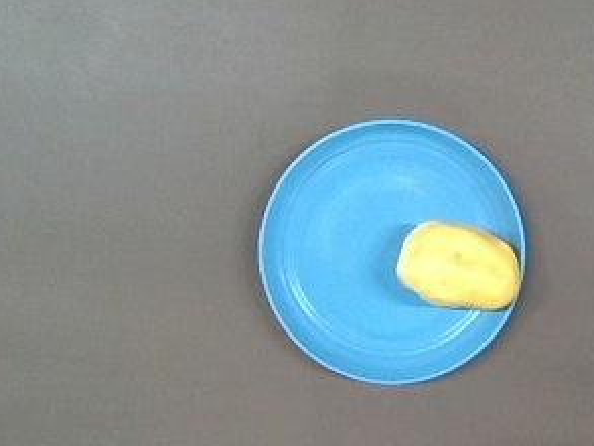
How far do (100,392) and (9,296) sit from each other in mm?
103

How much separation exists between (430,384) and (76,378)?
0.938 feet

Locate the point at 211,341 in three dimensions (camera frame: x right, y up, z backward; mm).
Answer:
(-66, -95, -635)

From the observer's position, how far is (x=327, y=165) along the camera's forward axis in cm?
60.3

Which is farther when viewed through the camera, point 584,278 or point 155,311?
point 155,311

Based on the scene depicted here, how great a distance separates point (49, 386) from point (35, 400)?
1.7 centimetres

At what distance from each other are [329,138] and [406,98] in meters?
0.067

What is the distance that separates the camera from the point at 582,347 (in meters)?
0.590

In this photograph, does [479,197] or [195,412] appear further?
[195,412]

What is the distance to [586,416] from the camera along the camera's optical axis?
59.2 cm

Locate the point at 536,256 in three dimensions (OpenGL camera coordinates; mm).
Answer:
(185, -25, -592)

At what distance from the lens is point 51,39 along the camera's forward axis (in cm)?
63.6

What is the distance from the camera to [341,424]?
0.624 metres

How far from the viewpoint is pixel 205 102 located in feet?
2.041

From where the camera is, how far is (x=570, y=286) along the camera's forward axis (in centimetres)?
58.9

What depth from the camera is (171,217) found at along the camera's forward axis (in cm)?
63.3

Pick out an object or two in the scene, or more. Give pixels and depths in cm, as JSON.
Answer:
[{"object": "plate", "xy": [343, 266], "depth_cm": 60.8}]
